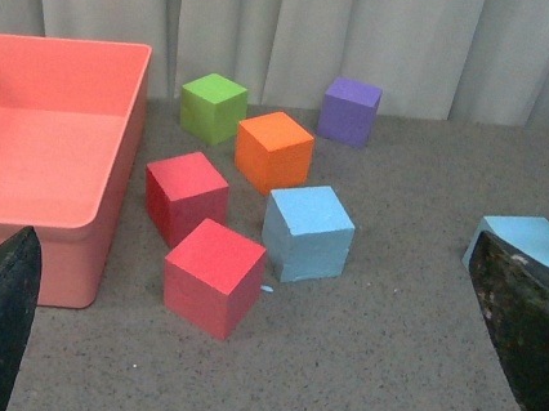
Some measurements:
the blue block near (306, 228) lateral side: Right.
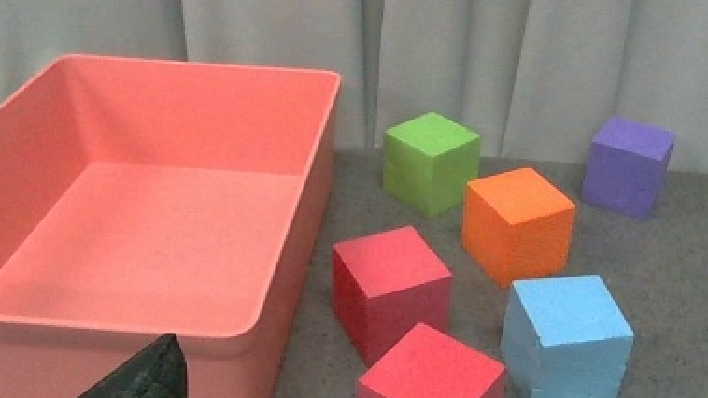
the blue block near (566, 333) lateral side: Right.
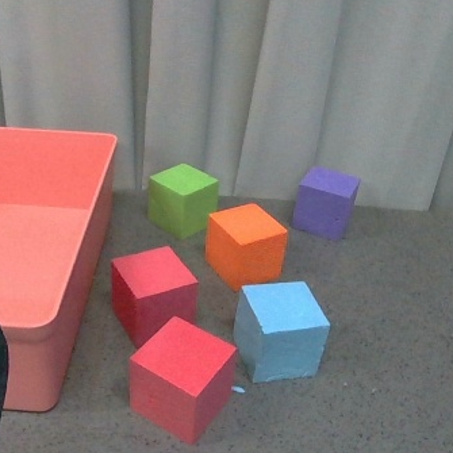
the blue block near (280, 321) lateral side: Right.
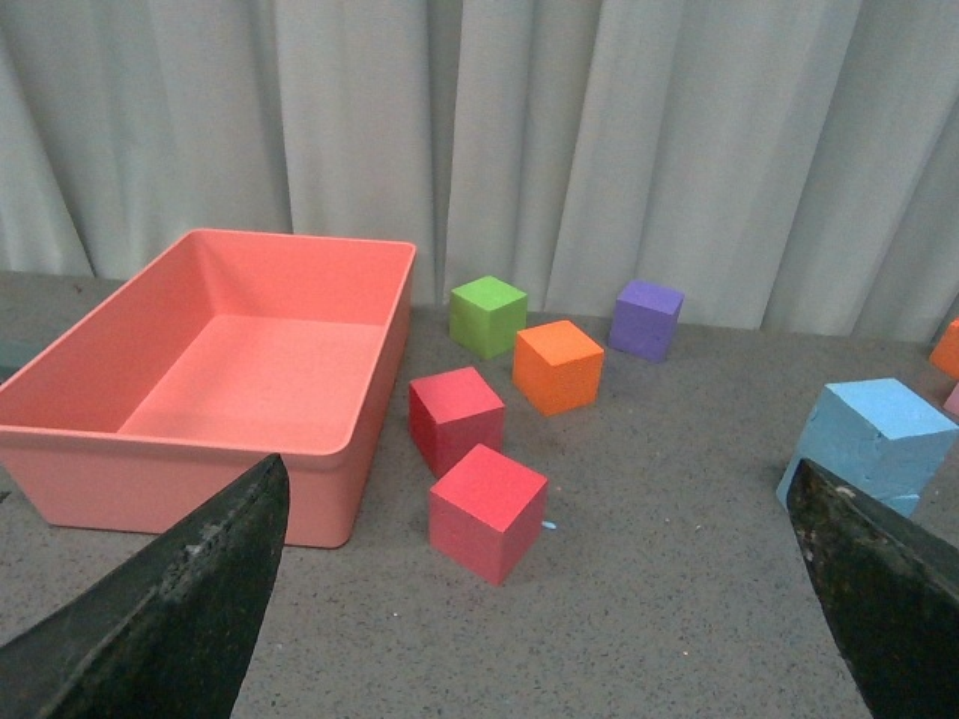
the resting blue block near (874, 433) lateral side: Right.
